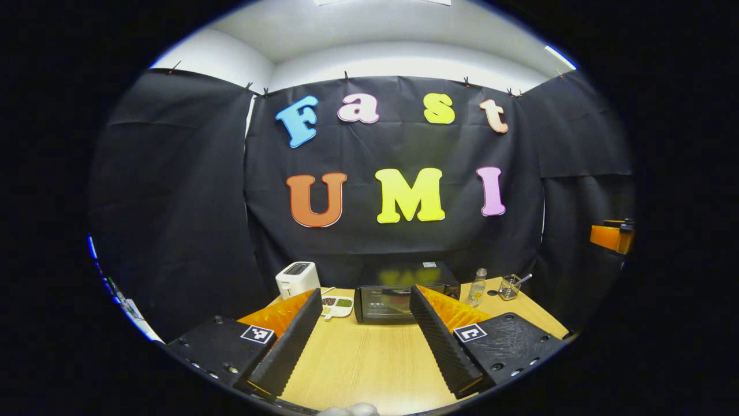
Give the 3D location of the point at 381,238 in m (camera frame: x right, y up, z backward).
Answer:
(0.062, -0.134, -0.833)

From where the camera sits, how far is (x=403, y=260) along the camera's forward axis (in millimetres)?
817

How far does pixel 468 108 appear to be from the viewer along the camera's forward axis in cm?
76.1

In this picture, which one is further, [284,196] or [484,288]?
[284,196]

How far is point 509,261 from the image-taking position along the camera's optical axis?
0.77 metres

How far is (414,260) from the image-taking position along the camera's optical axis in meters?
0.81

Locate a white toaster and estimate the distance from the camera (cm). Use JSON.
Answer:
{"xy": [298, 279], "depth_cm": 58.7}

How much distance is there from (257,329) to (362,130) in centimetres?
93.3

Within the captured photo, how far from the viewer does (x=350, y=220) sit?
0.84 m

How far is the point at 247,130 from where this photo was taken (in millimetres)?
772

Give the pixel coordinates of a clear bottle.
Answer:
[477,287]

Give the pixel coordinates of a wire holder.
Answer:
(510, 286)

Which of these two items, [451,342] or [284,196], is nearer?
[451,342]

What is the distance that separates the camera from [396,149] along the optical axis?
0.82 m

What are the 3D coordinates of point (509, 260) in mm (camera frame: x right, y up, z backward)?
(786, -301, -766)

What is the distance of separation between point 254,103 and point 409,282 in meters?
1.30

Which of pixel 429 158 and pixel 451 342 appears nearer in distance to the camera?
pixel 451 342

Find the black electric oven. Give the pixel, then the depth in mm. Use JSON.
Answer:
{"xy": [384, 300], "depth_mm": 486}

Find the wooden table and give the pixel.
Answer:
(357, 364)

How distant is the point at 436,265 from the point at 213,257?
90.2cm

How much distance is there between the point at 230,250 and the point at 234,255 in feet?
0.11

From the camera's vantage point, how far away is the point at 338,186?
0.84m
